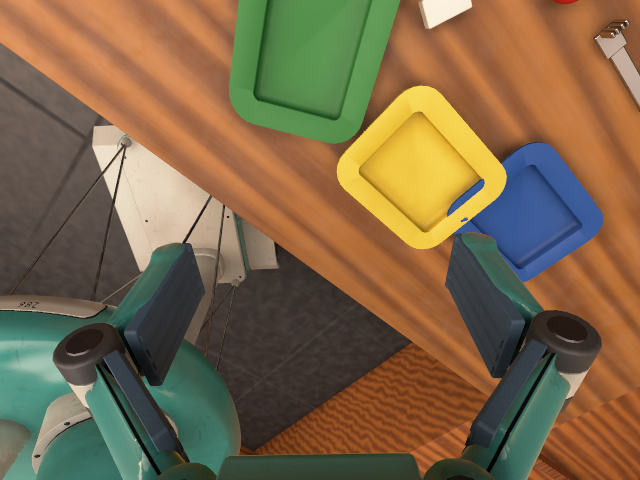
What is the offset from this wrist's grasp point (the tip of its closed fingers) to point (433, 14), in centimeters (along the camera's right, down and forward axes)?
(12.6, -26.1, 25.5)

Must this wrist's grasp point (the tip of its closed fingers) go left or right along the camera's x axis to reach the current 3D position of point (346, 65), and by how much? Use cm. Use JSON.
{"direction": "right", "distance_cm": 3.1}

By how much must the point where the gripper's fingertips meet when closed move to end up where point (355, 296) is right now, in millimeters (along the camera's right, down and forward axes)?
(62, 91, 486)

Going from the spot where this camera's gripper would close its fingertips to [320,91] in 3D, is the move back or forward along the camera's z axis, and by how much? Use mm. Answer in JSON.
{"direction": "forward", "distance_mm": 307}

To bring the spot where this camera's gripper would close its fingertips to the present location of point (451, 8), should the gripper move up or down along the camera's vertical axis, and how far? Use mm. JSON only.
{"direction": "up", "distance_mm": 266}

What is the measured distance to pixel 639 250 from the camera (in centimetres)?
58.1

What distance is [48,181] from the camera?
1.258 m

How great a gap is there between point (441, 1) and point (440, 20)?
1.8cm

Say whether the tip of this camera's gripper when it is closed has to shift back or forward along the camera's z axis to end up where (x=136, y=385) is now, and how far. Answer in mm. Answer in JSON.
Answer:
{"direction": "back", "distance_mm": 56}

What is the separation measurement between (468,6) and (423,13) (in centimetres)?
4.8

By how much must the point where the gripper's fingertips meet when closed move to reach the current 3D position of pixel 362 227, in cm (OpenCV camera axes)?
(6.6, -2.9, 41.4)

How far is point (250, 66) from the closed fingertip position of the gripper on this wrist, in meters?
0.360

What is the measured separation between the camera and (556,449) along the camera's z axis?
1373 mm

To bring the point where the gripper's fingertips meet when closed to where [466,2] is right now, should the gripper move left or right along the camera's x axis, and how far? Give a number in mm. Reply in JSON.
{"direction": "right", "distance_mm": 160}

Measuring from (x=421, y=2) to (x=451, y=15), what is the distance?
37mm

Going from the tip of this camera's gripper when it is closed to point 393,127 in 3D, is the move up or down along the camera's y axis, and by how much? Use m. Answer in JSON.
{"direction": "up", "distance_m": 0.154}

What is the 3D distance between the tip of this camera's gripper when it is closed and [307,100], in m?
0.364

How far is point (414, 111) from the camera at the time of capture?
1.452ft

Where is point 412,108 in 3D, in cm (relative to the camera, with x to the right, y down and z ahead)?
(11.6, -16.5, 44.1)

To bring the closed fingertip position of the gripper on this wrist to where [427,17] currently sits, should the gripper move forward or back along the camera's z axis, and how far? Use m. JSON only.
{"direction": "forward", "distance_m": 0.257}
